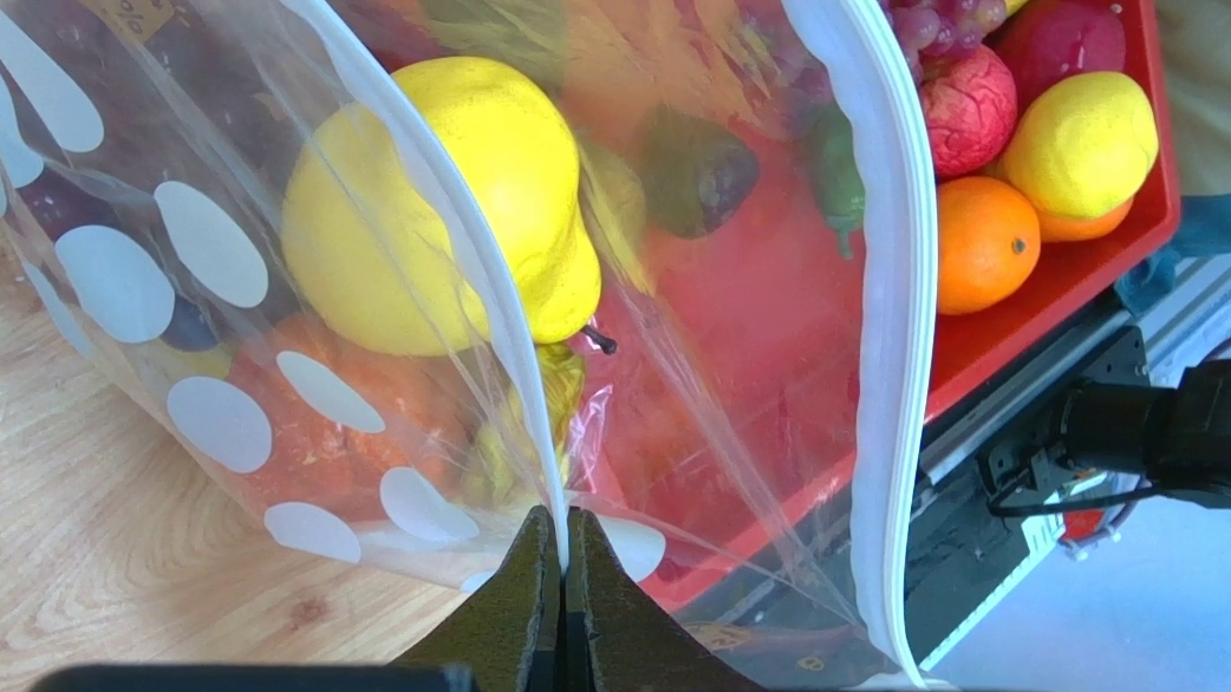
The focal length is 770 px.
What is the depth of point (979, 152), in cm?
40.5
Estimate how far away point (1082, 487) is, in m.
0.580
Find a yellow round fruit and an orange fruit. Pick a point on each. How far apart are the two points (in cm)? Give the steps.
Yellow round fruit: pixel (1080, 156), depth ≈ 38.6 cm
Orange fruit: pixel (985, 213), depth ≈ 39.9 cm
Gap across the image ≈ 4.8 cm
Depth gap = 39.9 − 38.6 = 1.3 cm
Straight-line distance = √(gap across the image² + depth gap²) = √(4.8² + 1.3²) = 5.0 cm
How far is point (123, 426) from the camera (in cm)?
28.8
